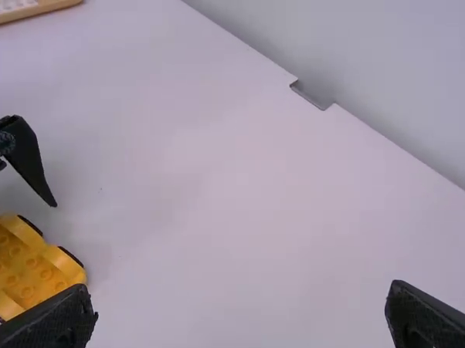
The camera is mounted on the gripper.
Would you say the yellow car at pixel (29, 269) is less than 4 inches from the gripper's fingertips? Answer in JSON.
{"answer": false}

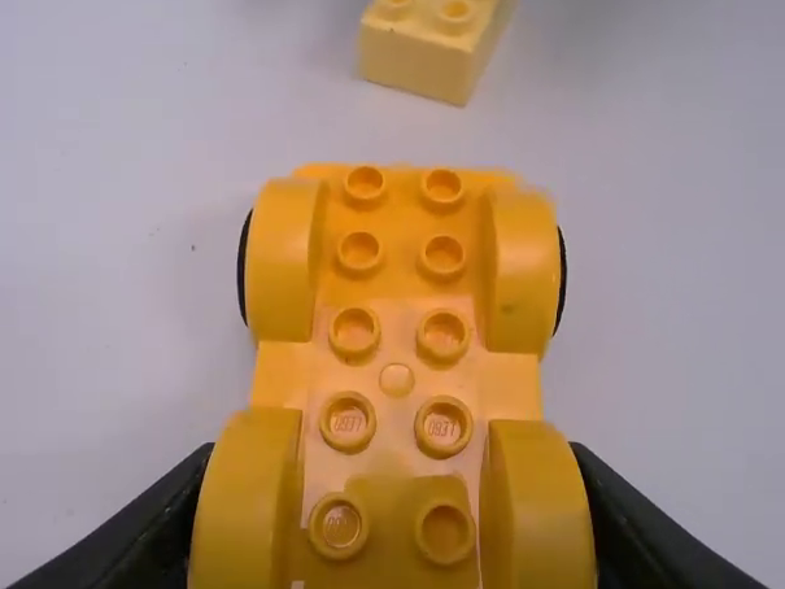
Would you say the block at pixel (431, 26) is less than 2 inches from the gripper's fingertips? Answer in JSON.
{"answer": false}

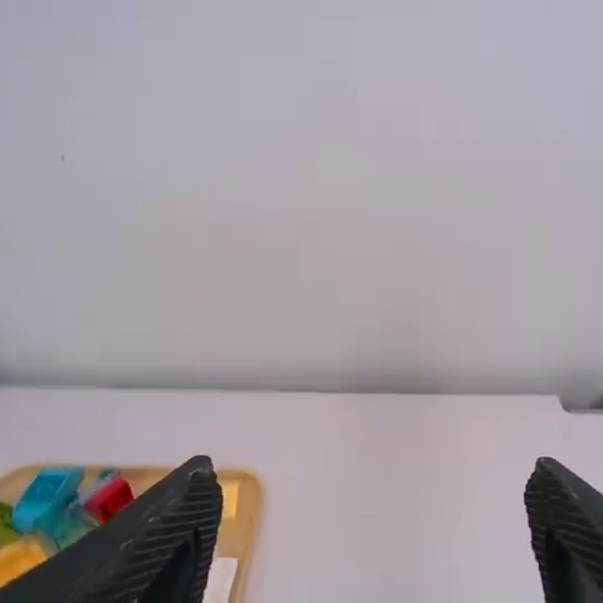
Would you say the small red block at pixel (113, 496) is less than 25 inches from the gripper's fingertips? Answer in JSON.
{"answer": true}

